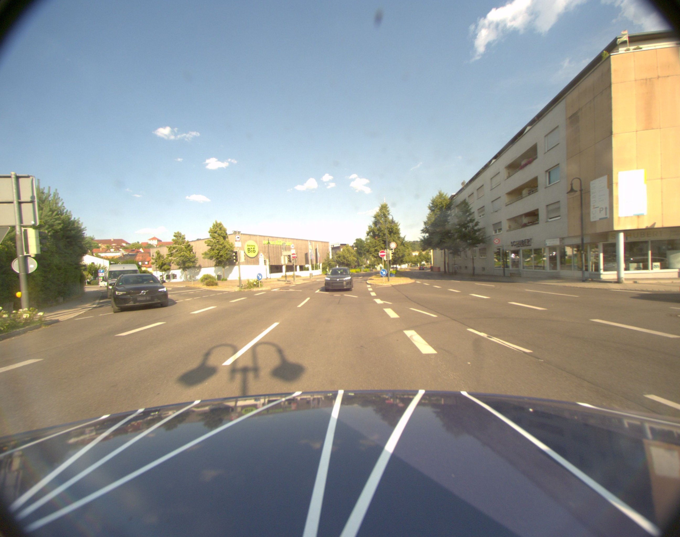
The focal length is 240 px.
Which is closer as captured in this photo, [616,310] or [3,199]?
[616,310]

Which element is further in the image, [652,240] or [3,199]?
[652,240]

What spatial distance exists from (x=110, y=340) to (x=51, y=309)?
11816 mm

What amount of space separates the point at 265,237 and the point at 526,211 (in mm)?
40047

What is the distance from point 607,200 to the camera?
45.5ft

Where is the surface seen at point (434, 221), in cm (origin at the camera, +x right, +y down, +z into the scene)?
(1605, -860, 4135)

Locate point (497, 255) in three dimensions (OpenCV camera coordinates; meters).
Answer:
(18.93, -1.94, 28.99)

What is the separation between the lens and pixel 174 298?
1630cm

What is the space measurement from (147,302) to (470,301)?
45.4 ft

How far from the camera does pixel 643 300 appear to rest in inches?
362

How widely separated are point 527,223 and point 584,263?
7.59 m

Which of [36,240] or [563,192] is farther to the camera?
[563,192]

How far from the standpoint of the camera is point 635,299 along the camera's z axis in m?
9.66

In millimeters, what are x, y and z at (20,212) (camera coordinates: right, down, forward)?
(-11446, -2082, 8517)

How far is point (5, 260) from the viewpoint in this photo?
10384 millimetres

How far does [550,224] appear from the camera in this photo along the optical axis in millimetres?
18956

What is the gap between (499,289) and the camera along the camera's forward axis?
47.8 ft

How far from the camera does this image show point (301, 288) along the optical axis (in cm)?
2076

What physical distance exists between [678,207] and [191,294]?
102 feet

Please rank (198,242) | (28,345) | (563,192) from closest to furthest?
(28,345) → (563,192) → (198,242)

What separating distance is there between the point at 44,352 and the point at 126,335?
147 centimetres

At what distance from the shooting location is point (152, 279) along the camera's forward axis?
11684 millimetres

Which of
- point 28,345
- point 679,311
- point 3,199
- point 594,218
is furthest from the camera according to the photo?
point 594,218
